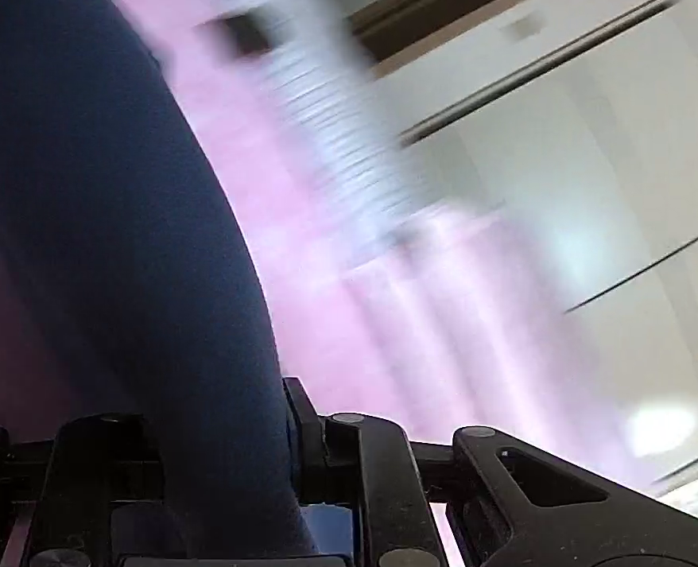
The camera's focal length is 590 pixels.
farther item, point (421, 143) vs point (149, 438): Point (421, 143).
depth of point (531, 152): 2.13 m.
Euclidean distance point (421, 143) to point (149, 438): 2.22 m.
